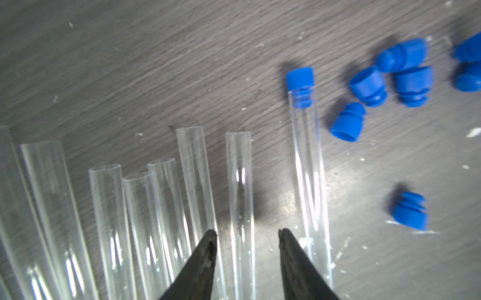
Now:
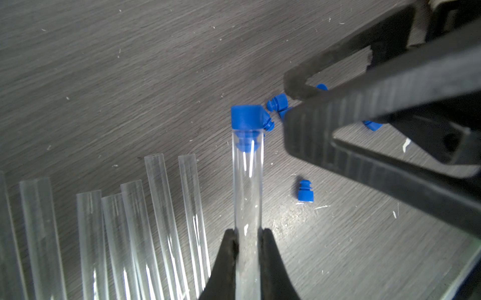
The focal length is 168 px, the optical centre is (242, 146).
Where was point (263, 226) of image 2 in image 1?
[331, 243]
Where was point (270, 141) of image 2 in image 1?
[367, 123]
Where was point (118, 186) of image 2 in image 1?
[144, 163]
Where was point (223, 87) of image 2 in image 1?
[306, 20]
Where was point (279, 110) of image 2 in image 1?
[399, 71]
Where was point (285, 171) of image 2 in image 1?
[381, 174]
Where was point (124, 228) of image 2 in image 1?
[151, 216]
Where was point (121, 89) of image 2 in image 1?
[144, 14]
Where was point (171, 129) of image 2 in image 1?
[216, 89]
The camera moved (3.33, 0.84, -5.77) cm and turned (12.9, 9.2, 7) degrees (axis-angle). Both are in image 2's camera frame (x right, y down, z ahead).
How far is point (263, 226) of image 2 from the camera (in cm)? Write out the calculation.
Match in image 1: (331, 243)
Lens distortion: small, but non-square pixels can throw off triangulation
Depth: about 17.2 cm
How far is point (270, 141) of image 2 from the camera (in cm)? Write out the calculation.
Match in image 1: (367, 123)
Lens distortion: small
With the camera's turn undone = (367, 123) rotated by (-12.9, -9.2, -7) degrees = (327, 149)
Disparity in x = 327 - 270 = 57 px
Pixels from centre = 327 - 242 = 85 px
Depth = (focal length * move right - pixels from centre * move ahead) / disparity = (168 * 3.33 - 85 * (-5.77)) / 57 = (559.44 - (-490.45)) / 57 = 1049.89 / 57 = 18.4 cm
